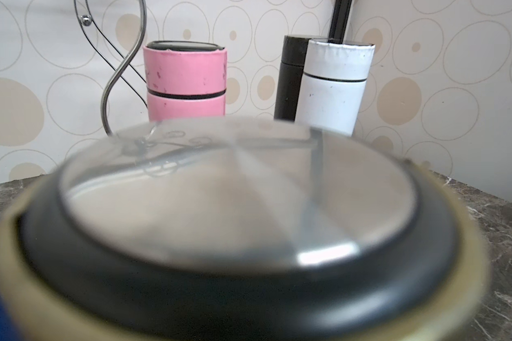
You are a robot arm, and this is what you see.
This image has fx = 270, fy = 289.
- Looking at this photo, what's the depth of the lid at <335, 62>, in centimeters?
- About 25.5 cm.
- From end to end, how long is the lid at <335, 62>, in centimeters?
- around 6.0 cm
